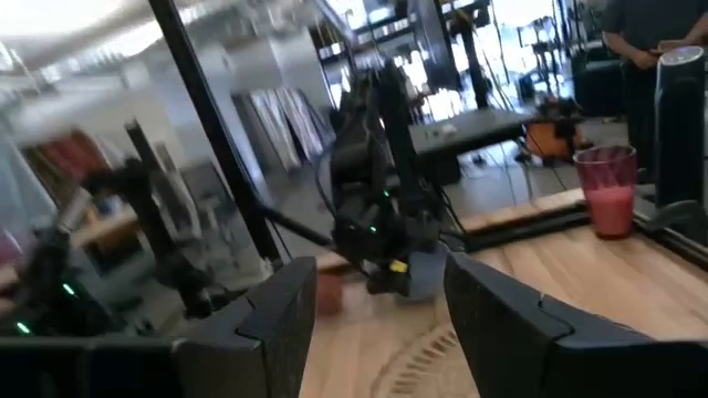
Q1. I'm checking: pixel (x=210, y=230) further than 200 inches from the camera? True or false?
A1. False.

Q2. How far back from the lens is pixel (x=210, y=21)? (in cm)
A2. 467.6

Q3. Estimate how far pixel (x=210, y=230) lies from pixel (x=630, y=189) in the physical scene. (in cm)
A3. 348.8

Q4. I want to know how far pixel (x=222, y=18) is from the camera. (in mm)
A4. 4701

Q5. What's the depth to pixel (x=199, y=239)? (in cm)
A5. 350.0

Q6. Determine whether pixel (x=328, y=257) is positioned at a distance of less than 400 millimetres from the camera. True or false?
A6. False.

